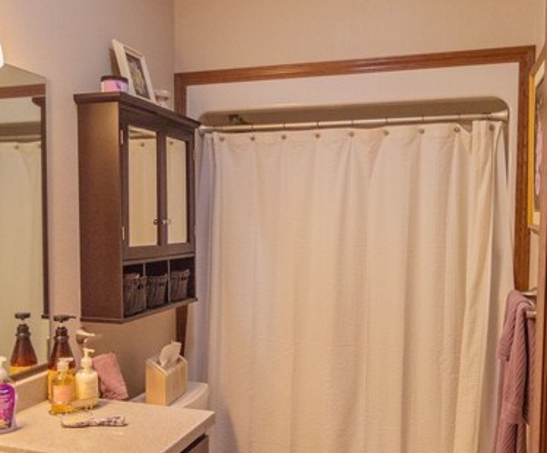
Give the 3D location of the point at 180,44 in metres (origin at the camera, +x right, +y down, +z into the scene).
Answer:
(-0.43, -0.84, 2.87)

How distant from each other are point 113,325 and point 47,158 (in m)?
0.69

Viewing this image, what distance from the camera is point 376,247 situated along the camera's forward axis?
264cm

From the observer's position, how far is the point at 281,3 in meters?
2.76

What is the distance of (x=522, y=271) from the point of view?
2.46 m

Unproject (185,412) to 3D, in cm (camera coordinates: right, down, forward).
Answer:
(-26, 54, 174)

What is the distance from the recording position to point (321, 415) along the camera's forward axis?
8.77 ft

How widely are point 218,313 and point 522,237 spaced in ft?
4.26

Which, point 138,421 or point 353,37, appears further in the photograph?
point 353,37

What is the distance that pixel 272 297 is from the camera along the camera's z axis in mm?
2749

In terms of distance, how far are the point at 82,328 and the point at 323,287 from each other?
1.07 meters

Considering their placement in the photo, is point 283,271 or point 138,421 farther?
point 283,271

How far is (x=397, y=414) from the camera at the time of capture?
258 cm

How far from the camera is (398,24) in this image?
2646mm

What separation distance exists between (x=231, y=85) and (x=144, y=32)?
18.1 inches

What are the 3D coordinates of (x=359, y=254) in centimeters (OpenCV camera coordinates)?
(36, 12, 267)

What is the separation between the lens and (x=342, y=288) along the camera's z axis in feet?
8.76

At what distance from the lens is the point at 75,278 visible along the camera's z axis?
2.03m

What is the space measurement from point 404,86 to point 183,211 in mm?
1043

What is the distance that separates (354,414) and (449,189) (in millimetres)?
1022

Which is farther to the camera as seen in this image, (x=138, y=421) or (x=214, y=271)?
(x=214, y=271)
